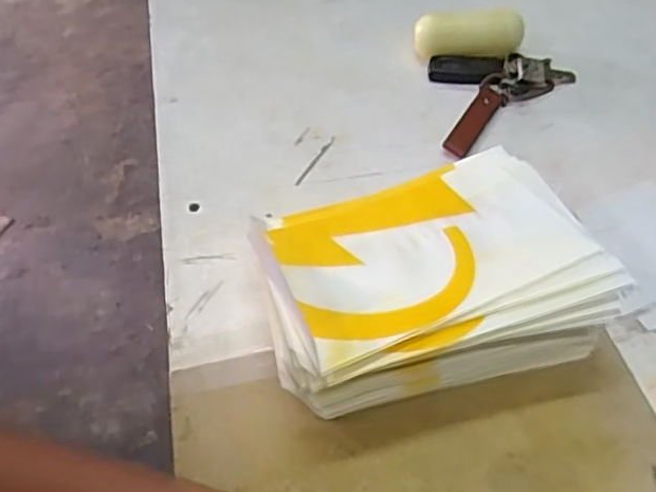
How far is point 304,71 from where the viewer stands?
0.639 m

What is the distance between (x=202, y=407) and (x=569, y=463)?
0.222 meters

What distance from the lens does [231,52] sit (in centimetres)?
67.3

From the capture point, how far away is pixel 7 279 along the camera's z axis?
55.60 inches

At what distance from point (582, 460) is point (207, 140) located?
400mm

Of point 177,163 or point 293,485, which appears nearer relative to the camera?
point 293,485

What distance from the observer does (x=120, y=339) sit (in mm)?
1300

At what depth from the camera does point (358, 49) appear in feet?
2.169

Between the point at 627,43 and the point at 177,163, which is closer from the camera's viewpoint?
the point at 177,163

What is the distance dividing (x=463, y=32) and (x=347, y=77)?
0.117m

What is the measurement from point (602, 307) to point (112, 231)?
1334 mm

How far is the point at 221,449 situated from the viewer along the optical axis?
1.259 feet

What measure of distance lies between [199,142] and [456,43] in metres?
0.257

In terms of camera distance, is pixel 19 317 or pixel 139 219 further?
pixel 139 219

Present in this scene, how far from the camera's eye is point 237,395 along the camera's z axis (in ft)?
1.340

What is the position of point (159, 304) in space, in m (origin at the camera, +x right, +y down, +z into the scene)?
(-0.350, 0.121, 1.330)

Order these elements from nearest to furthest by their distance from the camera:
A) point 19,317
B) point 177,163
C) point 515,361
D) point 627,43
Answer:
1. point 515,361
2. point 177,163
3. point 627,43
4. point 19,317

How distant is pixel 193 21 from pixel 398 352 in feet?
1.708

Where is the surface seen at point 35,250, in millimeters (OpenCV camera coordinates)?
(-675, 10, 1479)

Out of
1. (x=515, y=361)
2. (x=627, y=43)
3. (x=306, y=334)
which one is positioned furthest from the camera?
(x=627, y=43)

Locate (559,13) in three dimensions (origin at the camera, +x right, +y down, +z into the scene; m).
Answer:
(0.239, -0.241, 0.661)

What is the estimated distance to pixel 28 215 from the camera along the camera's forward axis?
5.065ft

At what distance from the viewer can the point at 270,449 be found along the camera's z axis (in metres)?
0.380
